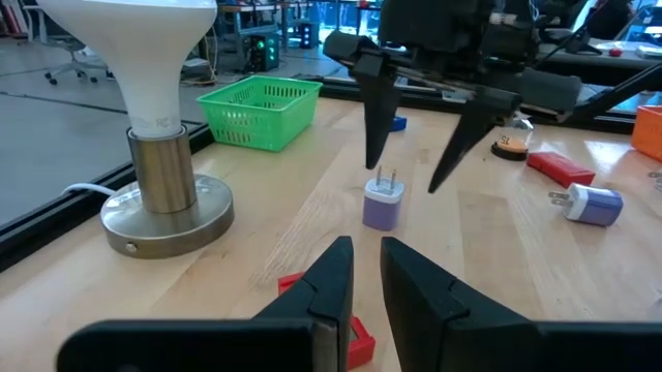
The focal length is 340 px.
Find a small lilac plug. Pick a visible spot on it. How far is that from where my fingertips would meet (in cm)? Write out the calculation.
Where the fingertips would meet: at (364, 248), depth ≈ 11.0 cm
Small lilac plug: at (382, 203), depth ≈ 26.7 cm
Ahead = object depth - fingertip depth = 26.7 - 11.0 = 15.7 cm
Right of the fingertips ≈ 2.8 cm
Down from the fingertips ≈ -0.9 cm
Total distance = sqrt(ahead^2 + right^2 + down^2) = sqrt(15.7^2 + 2.8^2 + (-0.9)^2) = 16.0 cm
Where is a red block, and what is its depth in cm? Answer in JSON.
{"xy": [358, 340], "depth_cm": 17.5}
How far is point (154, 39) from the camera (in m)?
0.184
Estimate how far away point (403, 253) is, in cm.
9.1
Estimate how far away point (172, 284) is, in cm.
21.9
